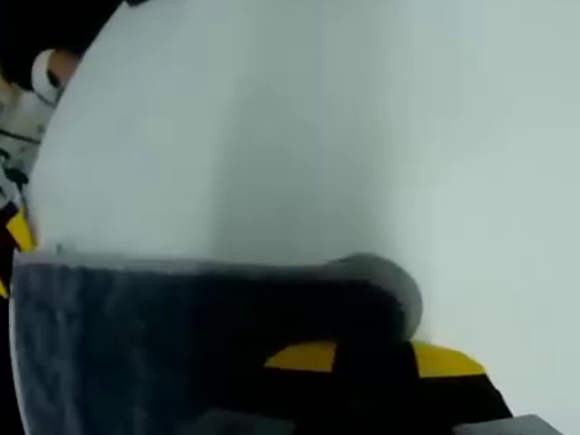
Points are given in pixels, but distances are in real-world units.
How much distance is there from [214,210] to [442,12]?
0.686ft

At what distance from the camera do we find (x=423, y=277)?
0.401ft

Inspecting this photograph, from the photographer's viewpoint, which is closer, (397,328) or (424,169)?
(397,328)

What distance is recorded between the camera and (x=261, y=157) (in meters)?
0.163

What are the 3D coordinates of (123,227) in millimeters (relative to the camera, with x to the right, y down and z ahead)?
(-107, 7, 175)

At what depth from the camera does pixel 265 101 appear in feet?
0.578

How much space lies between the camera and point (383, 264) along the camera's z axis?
128 mm

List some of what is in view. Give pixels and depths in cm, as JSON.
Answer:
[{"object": "white table", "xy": [464, 101], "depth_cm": 14.4}, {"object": "towel", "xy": [172, 348], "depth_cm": 13.0}]

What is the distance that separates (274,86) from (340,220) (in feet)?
0.315

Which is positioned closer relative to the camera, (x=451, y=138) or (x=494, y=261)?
(x=494, y=261)

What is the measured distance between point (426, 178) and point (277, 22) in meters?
0.166

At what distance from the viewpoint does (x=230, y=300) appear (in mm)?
130

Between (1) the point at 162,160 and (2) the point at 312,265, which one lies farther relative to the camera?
(1) the point at 162,160

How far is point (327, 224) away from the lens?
0.142m

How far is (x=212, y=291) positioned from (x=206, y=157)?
78mm

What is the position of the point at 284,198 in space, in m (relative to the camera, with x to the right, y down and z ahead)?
(-0.003, -0.009, 0.152)

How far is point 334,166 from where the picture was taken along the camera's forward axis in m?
0.150

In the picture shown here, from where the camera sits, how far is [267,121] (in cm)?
17.0
